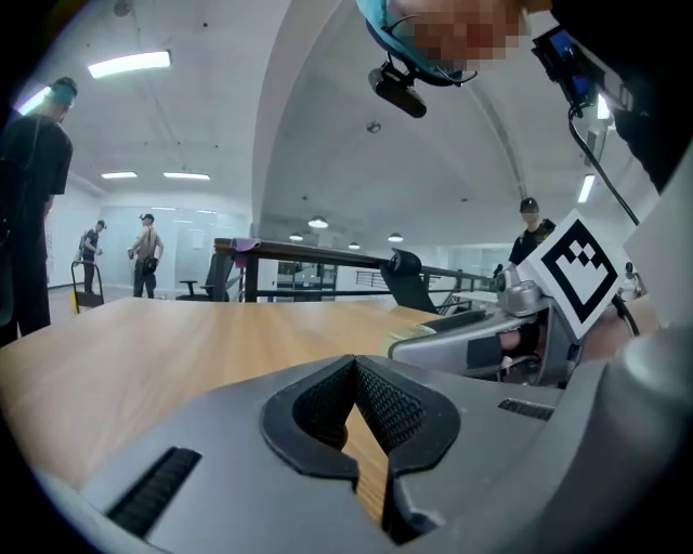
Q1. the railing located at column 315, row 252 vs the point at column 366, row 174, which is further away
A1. point at column 366, row 174

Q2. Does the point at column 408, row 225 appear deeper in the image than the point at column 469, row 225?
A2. yes

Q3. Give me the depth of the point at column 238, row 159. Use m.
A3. 3.00

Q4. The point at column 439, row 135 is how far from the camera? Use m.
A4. 2.18

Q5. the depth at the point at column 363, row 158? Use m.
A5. 3.07

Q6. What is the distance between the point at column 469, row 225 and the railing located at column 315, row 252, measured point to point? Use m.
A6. 5.48

